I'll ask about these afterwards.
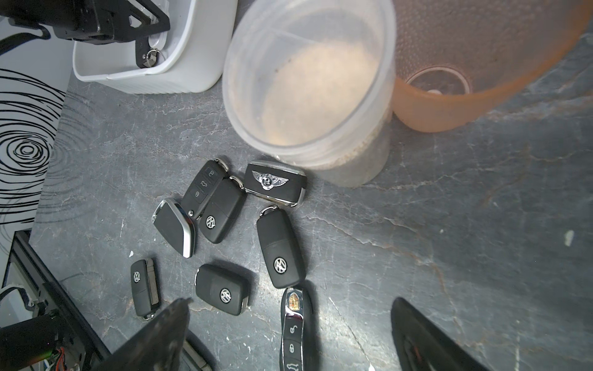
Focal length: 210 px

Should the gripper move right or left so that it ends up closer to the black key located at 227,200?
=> left
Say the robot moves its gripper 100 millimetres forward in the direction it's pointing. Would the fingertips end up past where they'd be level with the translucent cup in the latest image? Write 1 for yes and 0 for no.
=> 1
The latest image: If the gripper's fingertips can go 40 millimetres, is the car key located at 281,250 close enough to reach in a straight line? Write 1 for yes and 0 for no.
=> 0
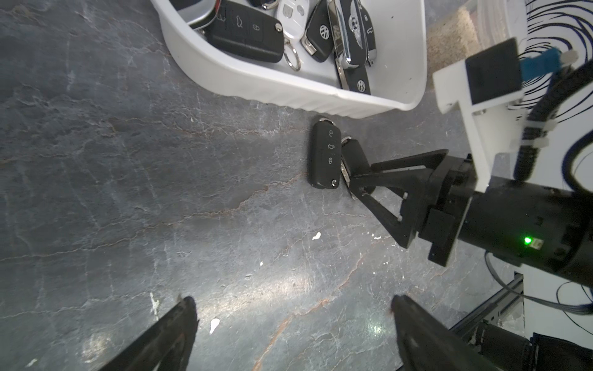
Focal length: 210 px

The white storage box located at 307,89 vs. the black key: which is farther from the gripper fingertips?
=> black key
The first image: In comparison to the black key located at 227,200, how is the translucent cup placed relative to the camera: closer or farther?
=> closer
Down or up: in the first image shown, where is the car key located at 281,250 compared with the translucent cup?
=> down
